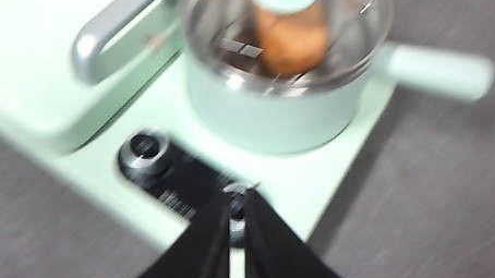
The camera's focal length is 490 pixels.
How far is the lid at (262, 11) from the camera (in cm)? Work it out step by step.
Actual span: about 15.3 cm
Opposite edges: (182, 0), (388, 30)
Span in pixels = sqrt((388 - 182)^2 + (30 - 0)^2) = 208 px
Depth = focal length * actual span / span in pixels = 490 * 15.3 / 208 = 36.0 cm
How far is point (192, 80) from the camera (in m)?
0.381
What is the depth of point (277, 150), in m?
0.388
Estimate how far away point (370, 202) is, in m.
0.429
